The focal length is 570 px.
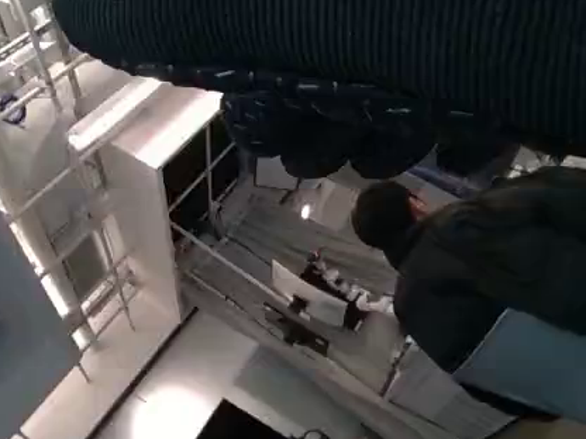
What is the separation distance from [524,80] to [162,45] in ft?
0.17

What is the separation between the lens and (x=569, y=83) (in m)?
0.07

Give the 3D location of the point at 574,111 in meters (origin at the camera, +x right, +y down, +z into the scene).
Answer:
(0.033, -0.013, 0.066)

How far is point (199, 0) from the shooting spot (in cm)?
8.3

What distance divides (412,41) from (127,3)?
4.5 cm

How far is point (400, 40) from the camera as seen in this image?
7.2 centimetres

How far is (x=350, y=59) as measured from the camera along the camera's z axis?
2.99 inches

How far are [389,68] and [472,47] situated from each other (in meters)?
0.01

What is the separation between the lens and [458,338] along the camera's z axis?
87.9 cm

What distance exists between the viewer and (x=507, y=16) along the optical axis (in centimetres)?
6.5

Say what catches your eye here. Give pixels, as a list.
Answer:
- person [499,269]

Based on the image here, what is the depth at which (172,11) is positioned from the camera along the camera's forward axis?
0.09m

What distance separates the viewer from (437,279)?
90.3 cm

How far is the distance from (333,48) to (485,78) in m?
0.02

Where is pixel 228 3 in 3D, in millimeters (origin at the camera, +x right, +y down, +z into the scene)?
(-9, -30, 80)
